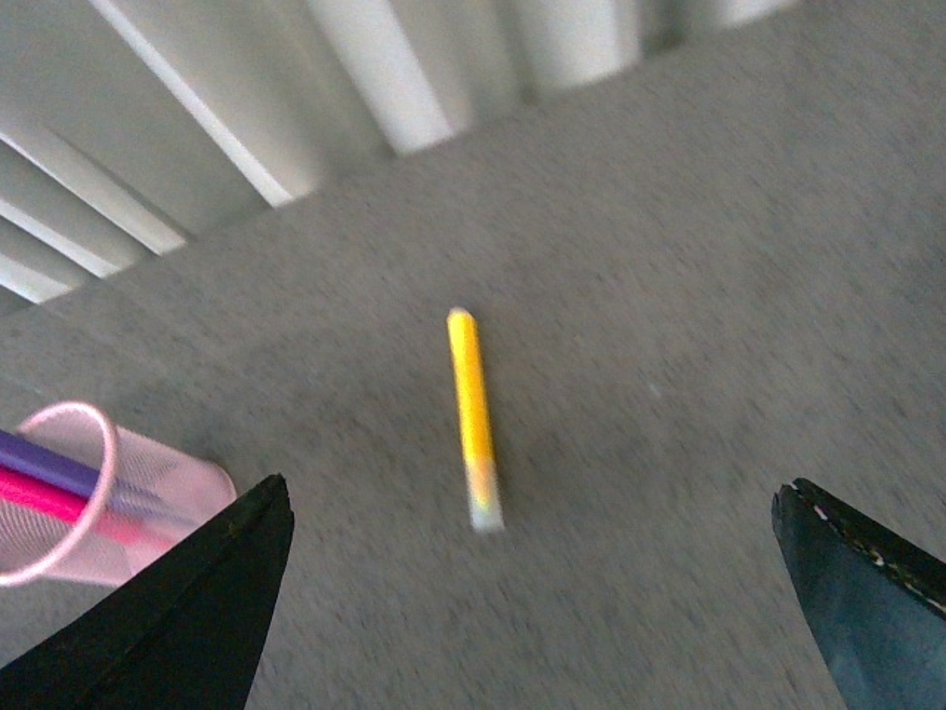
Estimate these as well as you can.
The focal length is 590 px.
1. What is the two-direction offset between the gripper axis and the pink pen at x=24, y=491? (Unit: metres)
Left: 0.222m, then down: 0.123m.
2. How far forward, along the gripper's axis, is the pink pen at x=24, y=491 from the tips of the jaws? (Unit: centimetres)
13.3cm.
